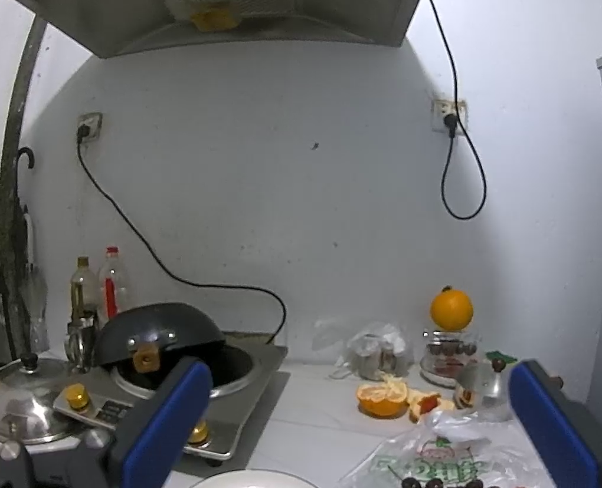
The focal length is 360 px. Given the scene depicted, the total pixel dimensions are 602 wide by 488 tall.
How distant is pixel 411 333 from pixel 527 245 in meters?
0.394

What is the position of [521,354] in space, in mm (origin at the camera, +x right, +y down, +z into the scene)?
(600, 305, 830)

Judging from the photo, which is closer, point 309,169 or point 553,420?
point 553,420

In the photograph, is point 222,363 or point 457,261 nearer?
point 222,363

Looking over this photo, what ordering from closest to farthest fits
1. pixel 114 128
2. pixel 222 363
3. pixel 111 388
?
pixel 111 388
pixel 222 363
pixel 114 128

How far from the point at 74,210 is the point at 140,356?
74.8cm

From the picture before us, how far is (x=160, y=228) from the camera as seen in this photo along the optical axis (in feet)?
2.930

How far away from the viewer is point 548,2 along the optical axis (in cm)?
78.0

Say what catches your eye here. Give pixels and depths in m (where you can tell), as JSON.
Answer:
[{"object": "black wok", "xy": [159, 347]}, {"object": "pot lid", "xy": [20, 406]}, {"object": "jar", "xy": [451, 360], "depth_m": 0.706}]

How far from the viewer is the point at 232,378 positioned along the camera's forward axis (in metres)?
0.566

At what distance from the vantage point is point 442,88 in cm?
82.7

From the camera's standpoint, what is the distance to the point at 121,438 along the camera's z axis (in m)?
0.072

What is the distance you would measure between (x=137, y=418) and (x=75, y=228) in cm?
104.4

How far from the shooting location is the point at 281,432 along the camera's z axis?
553mm

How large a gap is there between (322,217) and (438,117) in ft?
1.279

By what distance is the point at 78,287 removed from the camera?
0.824 m

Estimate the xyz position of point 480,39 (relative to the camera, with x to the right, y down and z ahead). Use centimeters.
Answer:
(47.9, -59.1, 81.1)

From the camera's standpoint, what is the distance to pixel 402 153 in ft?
2.759
